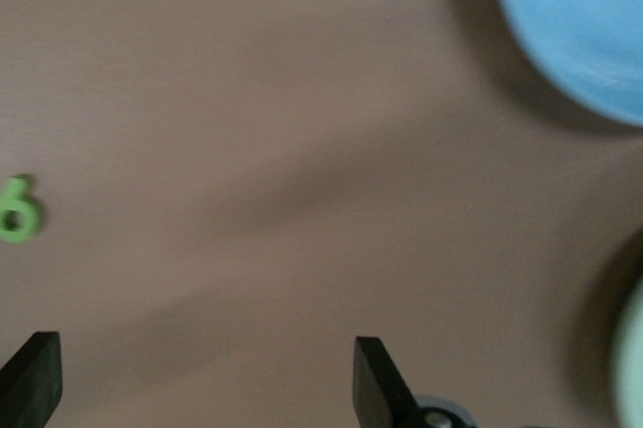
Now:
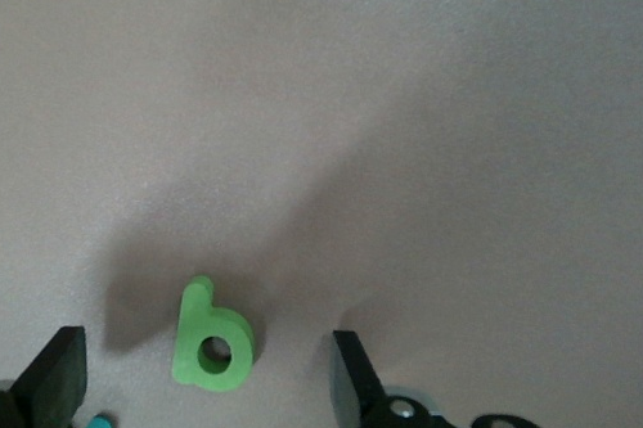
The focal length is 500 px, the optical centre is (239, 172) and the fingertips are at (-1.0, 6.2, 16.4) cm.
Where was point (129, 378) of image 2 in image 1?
out of view
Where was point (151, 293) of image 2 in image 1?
out of view
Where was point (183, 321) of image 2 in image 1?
out of view
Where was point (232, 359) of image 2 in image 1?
[17, 227]
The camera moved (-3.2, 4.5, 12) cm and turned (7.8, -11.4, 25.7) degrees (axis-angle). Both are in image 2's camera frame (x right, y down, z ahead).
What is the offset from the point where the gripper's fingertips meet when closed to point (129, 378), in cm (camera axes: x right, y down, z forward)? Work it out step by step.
Match in image 1: out of view, so can't triangulate
Depth: about 16.6 cm
Right of the camera = (x - centre x) * depth / focal length = (129 - 239) * 16.6 / 500 = -3.7 cm
Down from the camera = (y - centre y) * depth / focal length = (378 - 172) * 16.6 / 500 = 6.8 cm
Offset = (right, down, depth) - fingertips = (-3.7, 6.8, 16.6) - (-1.0, 6.2, 16.4) = (-2.7, 0.6, 0.2) cm
Between the fingers? maybe
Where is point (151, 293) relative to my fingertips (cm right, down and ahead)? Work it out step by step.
Match in image 1: out of view, so can't triangulate
Depth: about 16.3 cm
Right of the camera = (x - centre x) * depth / focal length = (151 - 239) * 16.3 / 500 = -2.9 cm
Down from the camera = (y - centre y) * depth / focal length = (293 - 172) * 16.3 / 500 = 3.9 cm
Offset = (right, down, depth) - fingertips = (-2.9, 3.9, 16.3) - (-1.0, 6.2, 16.4) = (-1.9, -2.3, -0.1) cm
Between the fingers? no
